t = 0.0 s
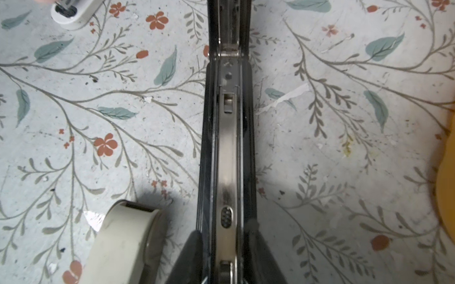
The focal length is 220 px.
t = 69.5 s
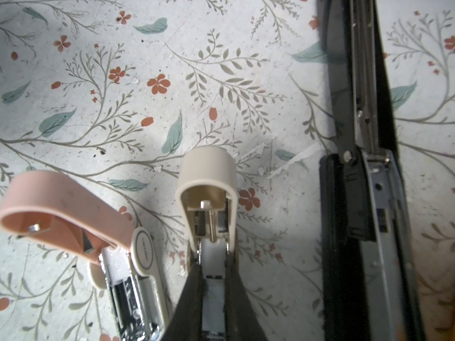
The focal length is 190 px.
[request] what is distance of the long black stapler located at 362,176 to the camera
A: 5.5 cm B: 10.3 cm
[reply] B
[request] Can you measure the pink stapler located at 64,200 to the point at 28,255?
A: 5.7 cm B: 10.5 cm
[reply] B
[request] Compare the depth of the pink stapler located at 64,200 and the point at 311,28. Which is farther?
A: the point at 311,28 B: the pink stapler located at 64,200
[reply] A
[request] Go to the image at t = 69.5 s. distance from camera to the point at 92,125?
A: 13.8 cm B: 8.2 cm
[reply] A
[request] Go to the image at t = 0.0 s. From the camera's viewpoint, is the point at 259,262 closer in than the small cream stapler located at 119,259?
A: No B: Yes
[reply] B
